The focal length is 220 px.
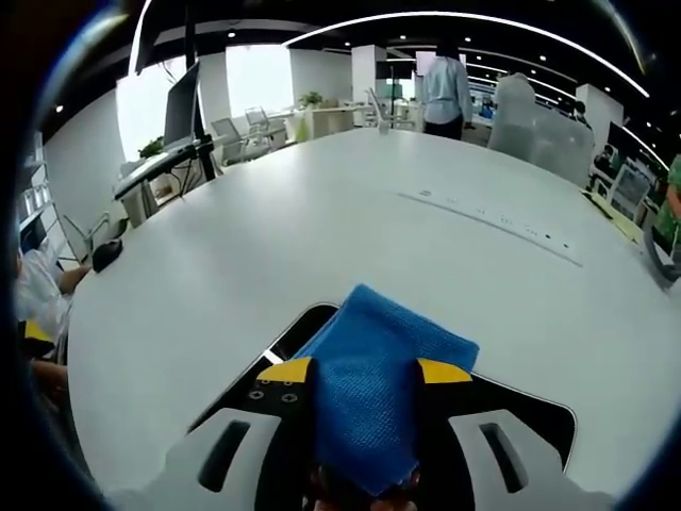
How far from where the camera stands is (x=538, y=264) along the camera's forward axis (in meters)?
0.19

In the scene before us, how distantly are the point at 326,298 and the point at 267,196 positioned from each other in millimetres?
244

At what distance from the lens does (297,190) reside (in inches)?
13.77

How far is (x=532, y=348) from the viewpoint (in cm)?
12.5

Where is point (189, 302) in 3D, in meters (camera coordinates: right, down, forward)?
(-0.162, 0.042, 0.176)

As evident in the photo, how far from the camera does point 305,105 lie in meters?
3.32

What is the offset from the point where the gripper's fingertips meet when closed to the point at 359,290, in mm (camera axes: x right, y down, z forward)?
(-8, -37, 15)

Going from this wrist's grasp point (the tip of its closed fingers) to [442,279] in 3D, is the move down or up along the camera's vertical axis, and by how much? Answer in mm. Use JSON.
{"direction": "up", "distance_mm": 39}

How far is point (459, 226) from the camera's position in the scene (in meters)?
0.25

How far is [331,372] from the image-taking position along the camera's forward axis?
0.339 feet

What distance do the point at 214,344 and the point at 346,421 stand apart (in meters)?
0.12

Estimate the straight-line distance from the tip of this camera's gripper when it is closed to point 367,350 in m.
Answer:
0.01

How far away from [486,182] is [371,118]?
4.12m

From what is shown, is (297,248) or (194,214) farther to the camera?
(194,214)

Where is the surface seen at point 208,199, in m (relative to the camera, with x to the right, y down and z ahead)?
(-0.294, -0.123, 0.369)

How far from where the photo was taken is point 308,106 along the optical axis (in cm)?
329.2

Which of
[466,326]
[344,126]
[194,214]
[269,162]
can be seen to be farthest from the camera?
[344,126]

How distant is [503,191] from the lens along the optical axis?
1.129 ft

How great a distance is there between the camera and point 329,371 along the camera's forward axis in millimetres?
104

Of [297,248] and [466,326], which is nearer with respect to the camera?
[466,326]

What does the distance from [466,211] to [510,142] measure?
0.71 meters

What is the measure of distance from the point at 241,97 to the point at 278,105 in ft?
2.96

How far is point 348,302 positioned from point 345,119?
172.60 inches

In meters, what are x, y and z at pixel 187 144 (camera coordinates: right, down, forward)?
(-0.422, -0.296, 0.394)

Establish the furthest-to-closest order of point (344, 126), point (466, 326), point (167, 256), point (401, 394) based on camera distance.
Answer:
point (344, 126)
point (167, 256)
point (466, 326)
point (401, 394)

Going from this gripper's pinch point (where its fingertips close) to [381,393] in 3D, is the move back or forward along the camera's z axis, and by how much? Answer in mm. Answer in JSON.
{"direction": "back", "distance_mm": 34}

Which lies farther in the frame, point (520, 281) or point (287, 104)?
point (287, 104)
